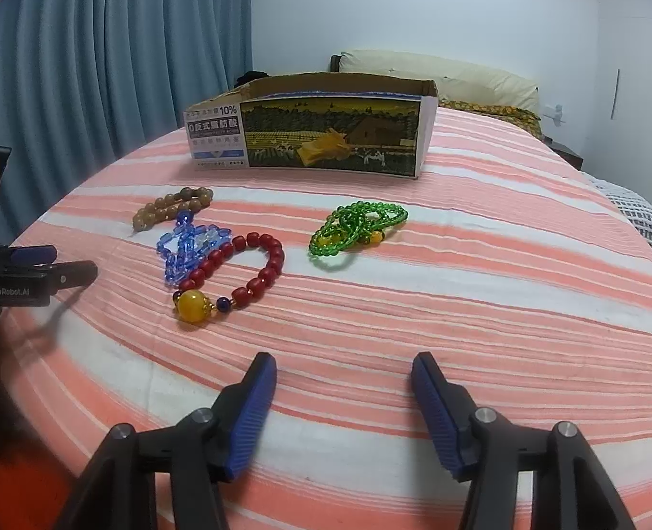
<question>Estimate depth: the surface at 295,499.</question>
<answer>Roughly 7.7 centimetres from the viewpoint.</answer>
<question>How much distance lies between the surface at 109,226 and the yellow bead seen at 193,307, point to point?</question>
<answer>About 19.7 centimetres, straight-line.</answer>
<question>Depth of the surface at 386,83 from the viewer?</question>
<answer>Close to 37.2 centimetres.</answer>
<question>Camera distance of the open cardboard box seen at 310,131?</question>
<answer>Roughly 27.3 centimetres from the viewpoint.</answer>
